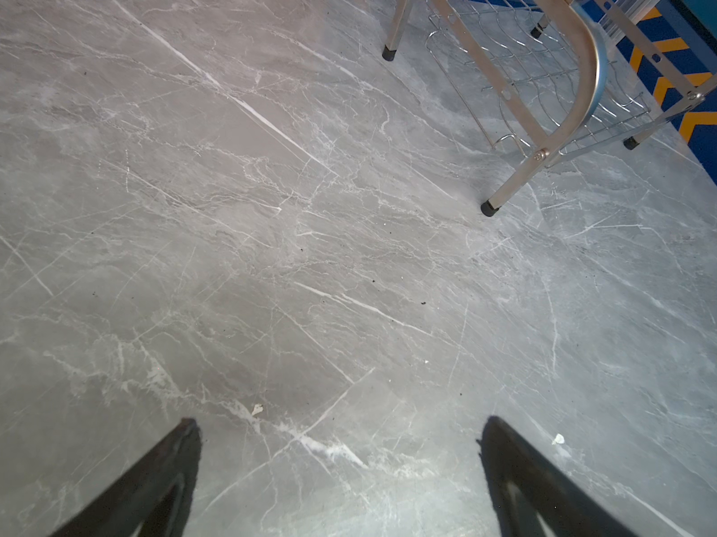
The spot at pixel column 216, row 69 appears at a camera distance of 11.9 inches.
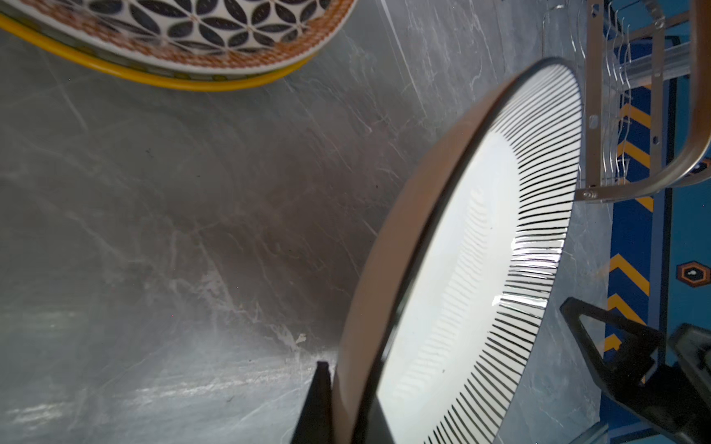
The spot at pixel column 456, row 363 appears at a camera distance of 7.5 inches.
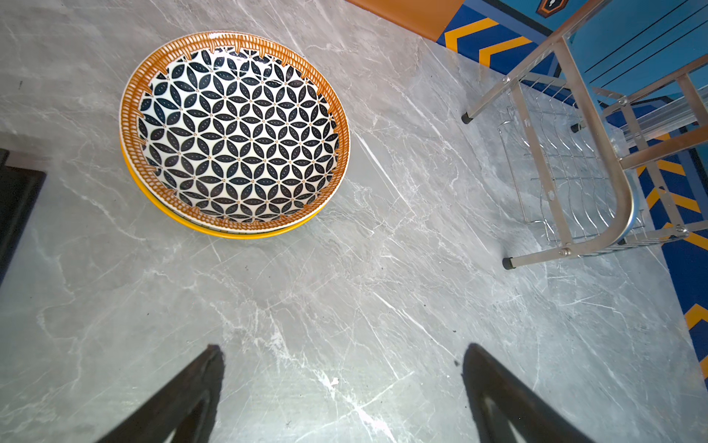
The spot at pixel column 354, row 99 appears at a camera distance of 13.9 inches.
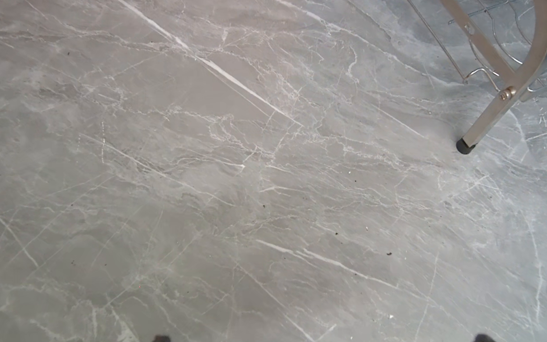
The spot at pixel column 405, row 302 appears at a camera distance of 9.1 inches.
